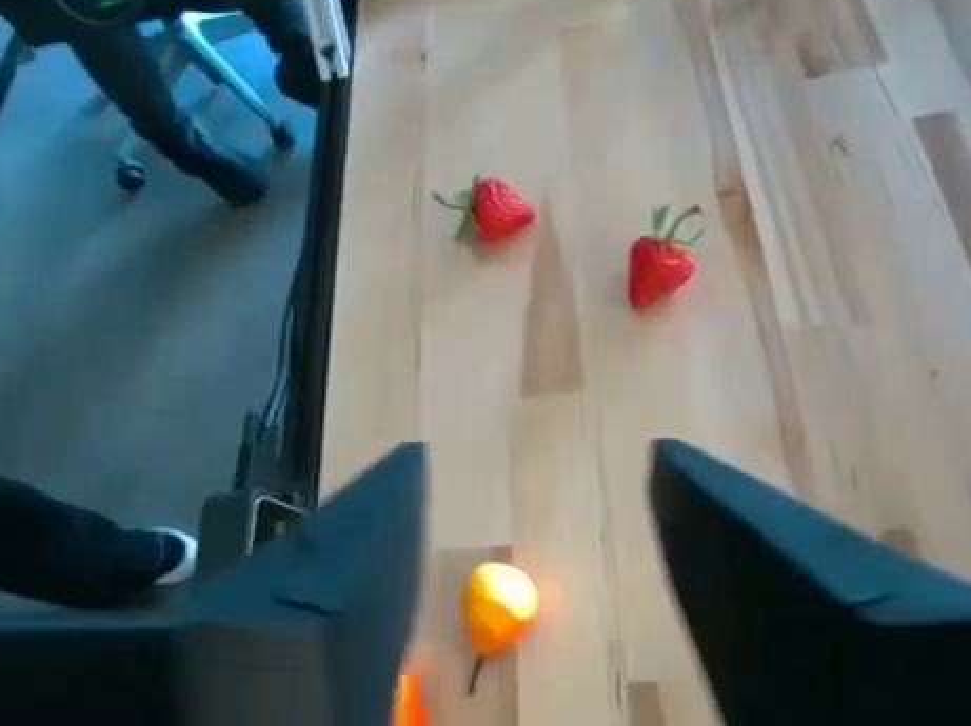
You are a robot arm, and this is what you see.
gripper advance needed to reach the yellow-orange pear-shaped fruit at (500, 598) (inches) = 4.7
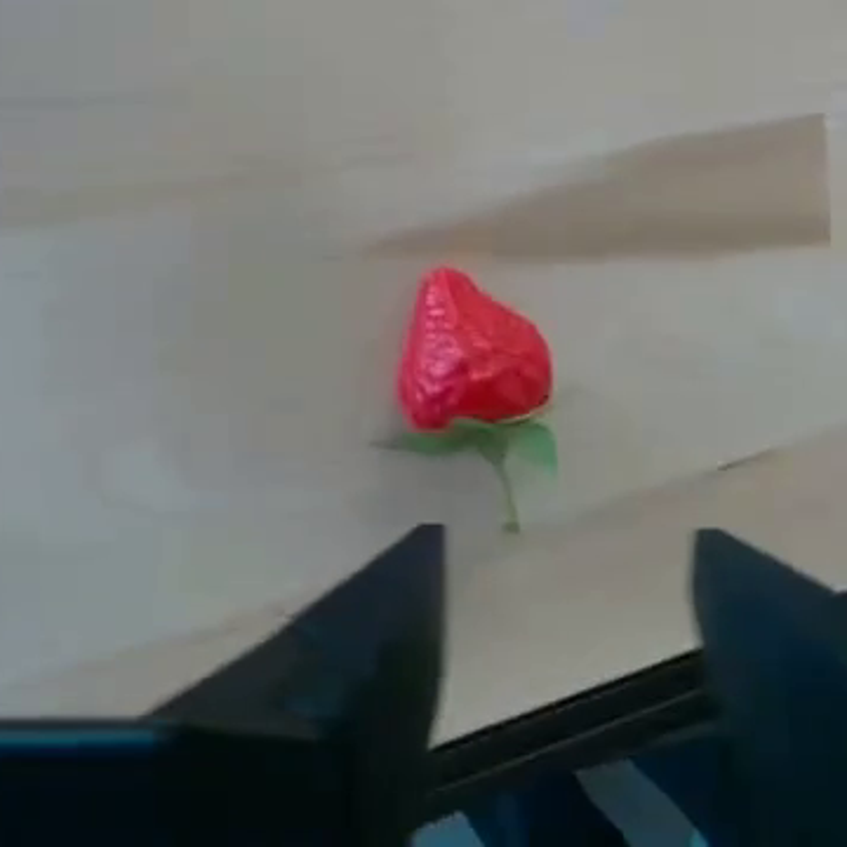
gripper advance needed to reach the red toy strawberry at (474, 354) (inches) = 1.9
